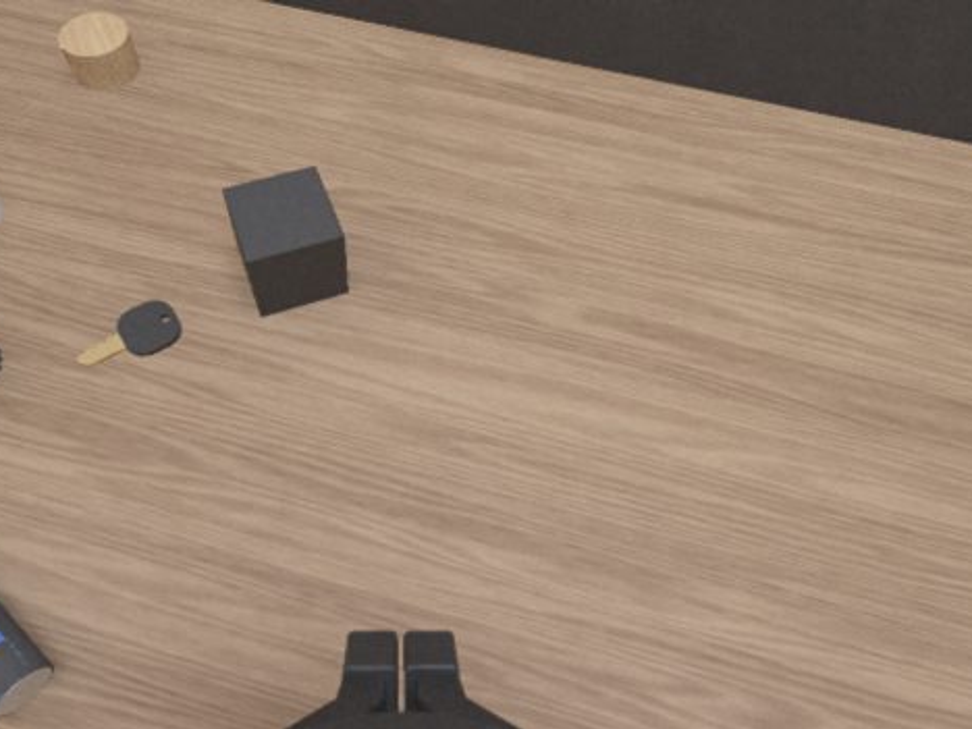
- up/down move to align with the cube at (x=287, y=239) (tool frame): 3.8 inches up
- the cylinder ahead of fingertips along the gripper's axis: 9.6 inches
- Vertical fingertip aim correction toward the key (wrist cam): up
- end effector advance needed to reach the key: 6.5 inches
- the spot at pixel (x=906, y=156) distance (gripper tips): 15.2 inches
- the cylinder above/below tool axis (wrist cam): 7.7 inches up
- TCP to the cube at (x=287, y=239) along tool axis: 5.8 inches
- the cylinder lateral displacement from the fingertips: 6.0 inches to the left
